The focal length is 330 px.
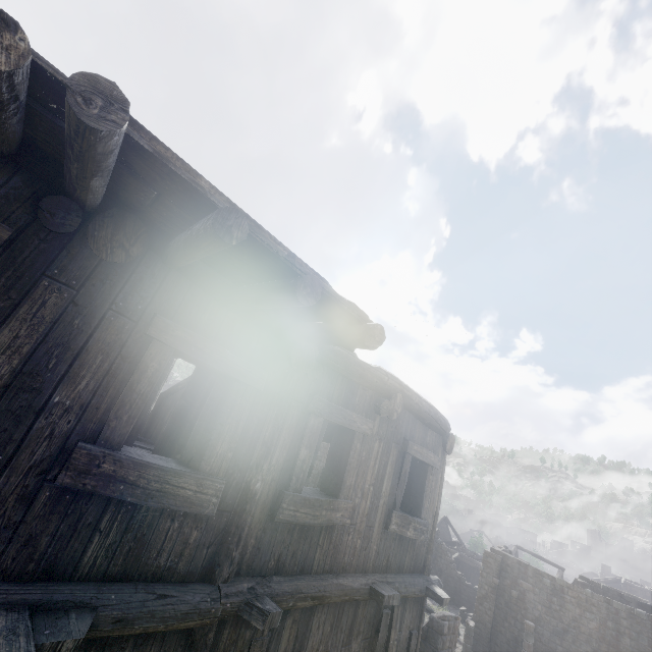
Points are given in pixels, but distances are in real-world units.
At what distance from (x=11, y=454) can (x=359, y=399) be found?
3.72 meters

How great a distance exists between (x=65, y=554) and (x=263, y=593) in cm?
192

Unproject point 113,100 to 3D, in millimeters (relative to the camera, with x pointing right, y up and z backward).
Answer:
(-946, 1004, -1451)

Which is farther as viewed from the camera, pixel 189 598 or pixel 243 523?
pixel 243 523

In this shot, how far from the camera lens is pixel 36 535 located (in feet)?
7.37

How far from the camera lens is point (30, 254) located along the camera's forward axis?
2.31m

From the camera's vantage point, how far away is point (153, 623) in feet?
8.52

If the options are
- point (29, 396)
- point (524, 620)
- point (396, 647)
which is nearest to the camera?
point (29, 396)

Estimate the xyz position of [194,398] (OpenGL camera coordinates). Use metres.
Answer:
(-2.11, -1.16, -5.21)

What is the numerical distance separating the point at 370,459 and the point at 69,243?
14.7ft

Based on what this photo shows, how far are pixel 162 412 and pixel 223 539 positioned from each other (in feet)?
30.0

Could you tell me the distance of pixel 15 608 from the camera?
204 centimetres

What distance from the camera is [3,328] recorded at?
2.20 m

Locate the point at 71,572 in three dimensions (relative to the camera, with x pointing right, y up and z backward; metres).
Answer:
(-1.85, -1.80, -2.38)

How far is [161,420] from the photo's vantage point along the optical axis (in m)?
10.9

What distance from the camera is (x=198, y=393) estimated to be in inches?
207

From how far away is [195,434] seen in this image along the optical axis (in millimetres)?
3363

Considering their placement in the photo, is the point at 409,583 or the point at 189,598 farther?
the point at 409,583

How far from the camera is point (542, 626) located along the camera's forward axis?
2206 cm

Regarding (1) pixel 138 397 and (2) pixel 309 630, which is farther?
(2) pixel 309 630

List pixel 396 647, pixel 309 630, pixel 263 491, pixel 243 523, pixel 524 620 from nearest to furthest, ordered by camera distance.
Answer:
pixel 243 523 → pixel 263 491 → pixel 309 630 → pixel 396 647 → pixel 524 620

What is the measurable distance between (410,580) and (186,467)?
456 centimetres

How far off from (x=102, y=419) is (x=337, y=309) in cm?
207
